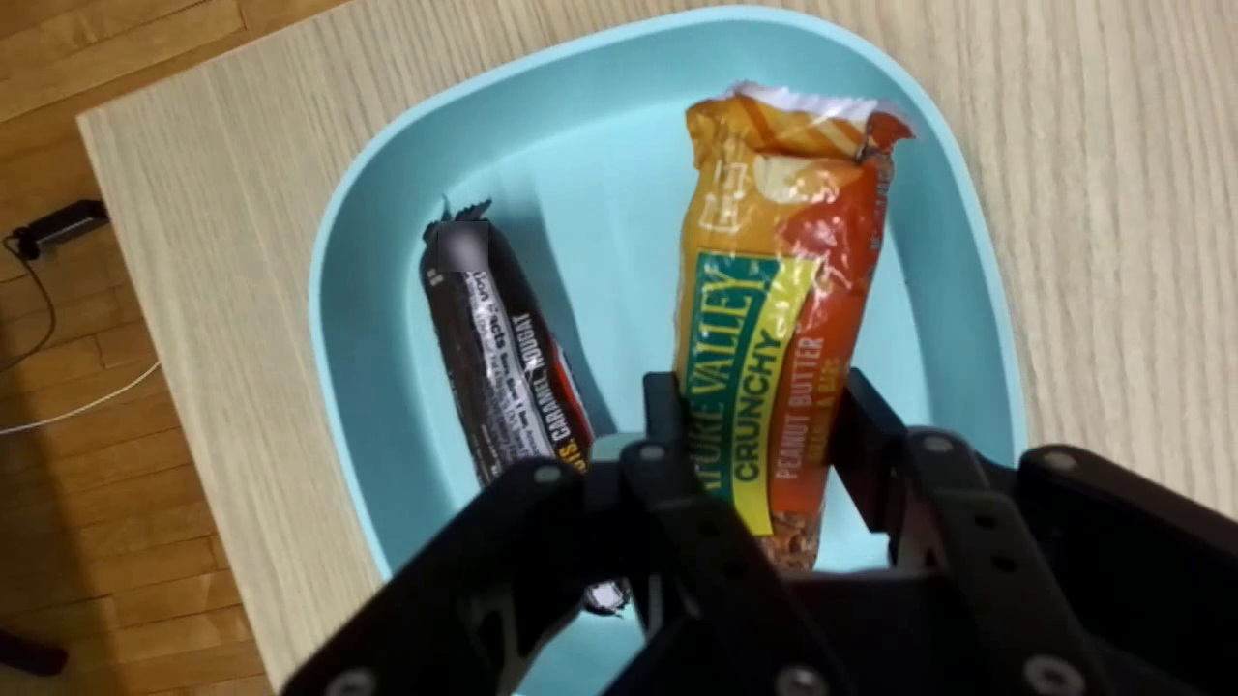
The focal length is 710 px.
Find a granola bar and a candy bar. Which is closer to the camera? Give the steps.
Granola bar: at (773, 281), depth: about 13.7 cm
Candy bar: at (509, 367), depth: about 19.8 cm
Comparison: 13.7 < 19.8
Closer: granola bar
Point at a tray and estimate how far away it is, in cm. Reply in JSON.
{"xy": [620, 233], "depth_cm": 21.8}
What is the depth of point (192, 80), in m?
0.235
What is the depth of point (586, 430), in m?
0.209
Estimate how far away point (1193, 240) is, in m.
0.193
